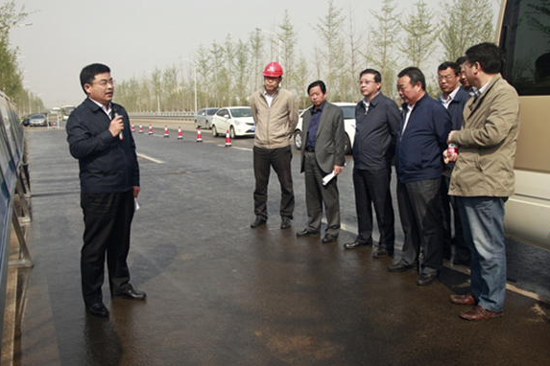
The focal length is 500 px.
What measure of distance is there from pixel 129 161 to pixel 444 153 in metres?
2.58

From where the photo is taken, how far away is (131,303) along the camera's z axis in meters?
4.34

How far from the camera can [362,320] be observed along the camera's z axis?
3916mm

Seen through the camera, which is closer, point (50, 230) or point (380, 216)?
point (380, 216)

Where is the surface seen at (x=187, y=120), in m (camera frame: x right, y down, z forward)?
(-9.86, -7.10, 56.27)

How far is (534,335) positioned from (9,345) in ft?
12.2

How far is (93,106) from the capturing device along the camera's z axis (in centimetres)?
393

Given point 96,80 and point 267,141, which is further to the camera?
point 267,141

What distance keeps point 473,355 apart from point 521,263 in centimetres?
239

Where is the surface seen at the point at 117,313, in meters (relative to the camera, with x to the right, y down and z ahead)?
(-1.30, 1.08, 4.12)

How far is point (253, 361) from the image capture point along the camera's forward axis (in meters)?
3.29

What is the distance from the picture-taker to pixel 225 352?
342 cm

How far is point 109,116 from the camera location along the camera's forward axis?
4.06 meters

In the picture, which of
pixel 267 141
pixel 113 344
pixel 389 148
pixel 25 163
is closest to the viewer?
pixel 113 344

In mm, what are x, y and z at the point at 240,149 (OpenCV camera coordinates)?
(-1332, -1276, 19237)

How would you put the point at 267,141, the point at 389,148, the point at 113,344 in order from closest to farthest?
the point at 113,344
the point at 389,148
the point at 267,141

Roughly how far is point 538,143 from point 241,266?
298cm

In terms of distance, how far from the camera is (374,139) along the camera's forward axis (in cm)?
538

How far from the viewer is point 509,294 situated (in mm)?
4423

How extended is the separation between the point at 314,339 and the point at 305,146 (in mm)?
3050

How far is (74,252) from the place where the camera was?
5.91 metres

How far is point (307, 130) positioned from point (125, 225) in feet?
8.90

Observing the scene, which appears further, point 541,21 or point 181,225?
point 181,225
